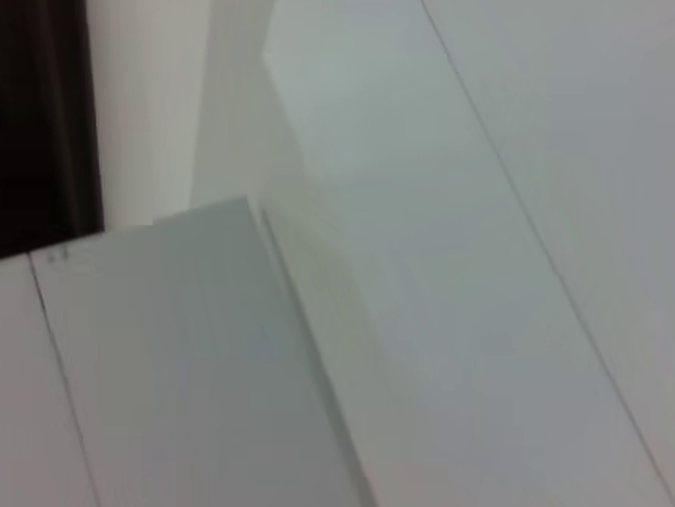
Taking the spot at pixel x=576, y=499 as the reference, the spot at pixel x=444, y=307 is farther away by 13 cm.
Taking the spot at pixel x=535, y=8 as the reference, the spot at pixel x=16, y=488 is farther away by 71 cm.
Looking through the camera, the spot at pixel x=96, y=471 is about 140 cm away.
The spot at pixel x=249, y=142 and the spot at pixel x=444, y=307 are 60 cm apart.
